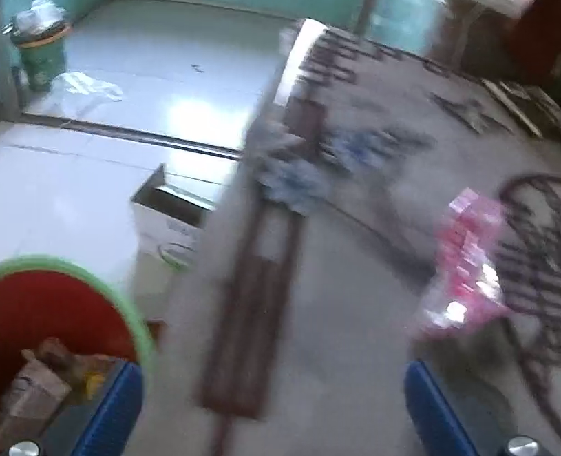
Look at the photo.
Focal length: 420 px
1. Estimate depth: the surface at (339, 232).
Approx. 35.2 cm.
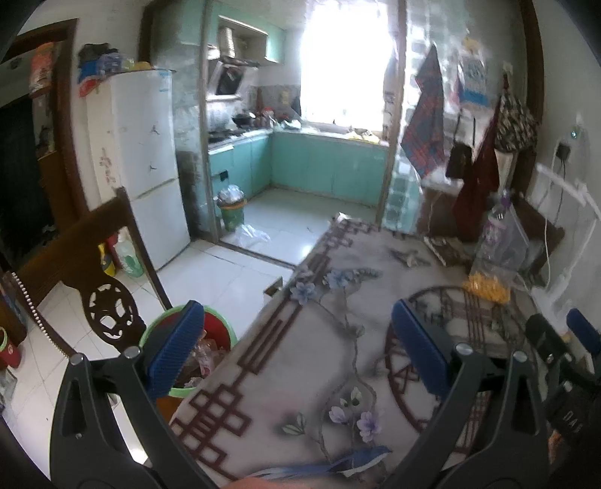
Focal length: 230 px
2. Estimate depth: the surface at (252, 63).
Approx. 213.2 cm.
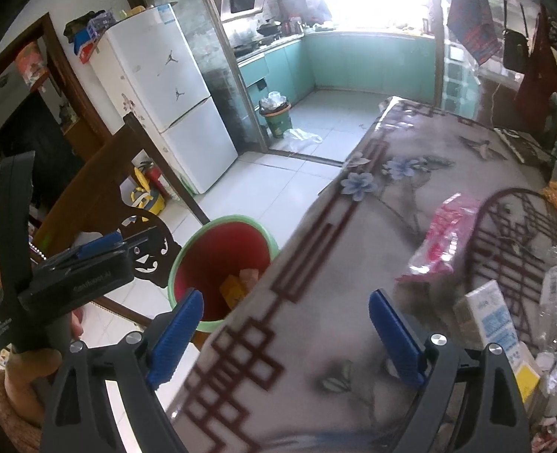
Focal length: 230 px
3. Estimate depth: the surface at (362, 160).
Approx. 38.3 cm.
